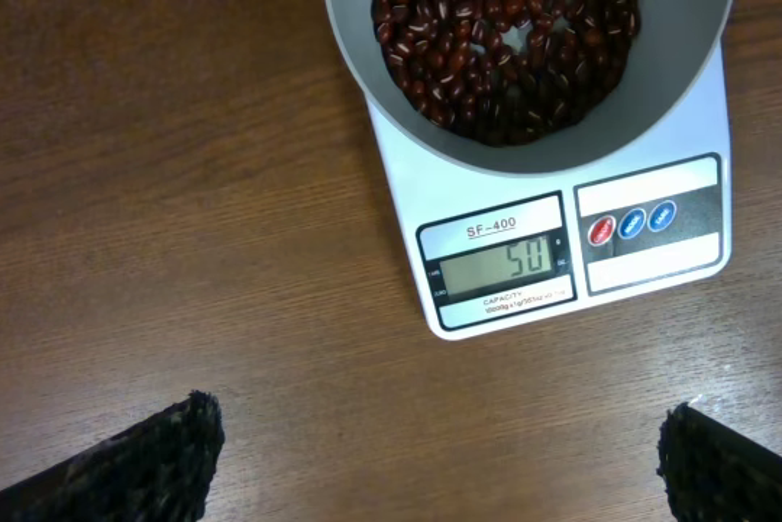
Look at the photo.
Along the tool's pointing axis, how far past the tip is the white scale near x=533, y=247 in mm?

130 millimetres

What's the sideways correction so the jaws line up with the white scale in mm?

Right by 39 millimetres

